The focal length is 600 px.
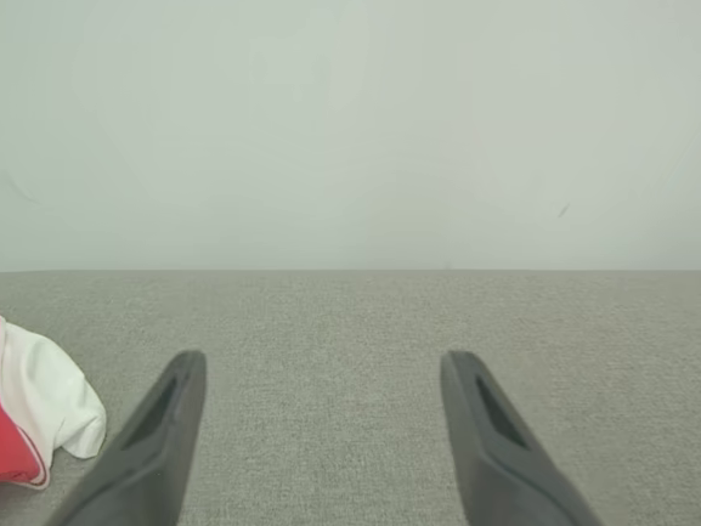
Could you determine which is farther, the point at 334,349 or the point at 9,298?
the point at 9,298

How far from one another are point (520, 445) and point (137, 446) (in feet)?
0.172

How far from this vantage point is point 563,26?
22.45 inches

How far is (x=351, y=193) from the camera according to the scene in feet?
2.010

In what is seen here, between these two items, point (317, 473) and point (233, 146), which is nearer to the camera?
point (317, 473)

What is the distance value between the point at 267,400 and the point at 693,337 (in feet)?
0.915

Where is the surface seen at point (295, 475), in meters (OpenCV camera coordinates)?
(-0.024, 0.094, 0.256)

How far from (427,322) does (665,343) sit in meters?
0.148

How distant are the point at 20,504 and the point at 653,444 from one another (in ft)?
0.956

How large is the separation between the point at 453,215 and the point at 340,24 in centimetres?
21.9

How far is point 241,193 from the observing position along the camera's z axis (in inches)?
23.63

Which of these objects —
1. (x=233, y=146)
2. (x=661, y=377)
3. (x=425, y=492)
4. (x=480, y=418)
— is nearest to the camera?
(x=480, y=418)

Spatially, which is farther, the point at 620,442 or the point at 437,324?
the point at 437,324

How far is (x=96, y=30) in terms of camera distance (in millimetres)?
527

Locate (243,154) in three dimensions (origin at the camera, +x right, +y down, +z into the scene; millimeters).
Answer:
(-106, -105, 584)

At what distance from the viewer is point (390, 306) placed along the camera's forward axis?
1.327ft

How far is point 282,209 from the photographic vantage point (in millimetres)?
611

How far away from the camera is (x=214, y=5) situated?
53.0 centimetres

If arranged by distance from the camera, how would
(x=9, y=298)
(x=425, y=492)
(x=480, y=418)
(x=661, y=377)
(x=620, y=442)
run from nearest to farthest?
(x=480, y=418)
(x=425, y=492)
(x=620, y=442)
(x=661, y=377)
(x=9, y=298)

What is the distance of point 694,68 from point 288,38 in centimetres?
39.0

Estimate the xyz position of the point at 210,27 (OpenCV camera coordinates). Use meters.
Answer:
(-0.125, -0.210, 0.537)

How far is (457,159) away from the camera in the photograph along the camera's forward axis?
0.610m

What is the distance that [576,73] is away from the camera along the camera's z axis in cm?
58.9
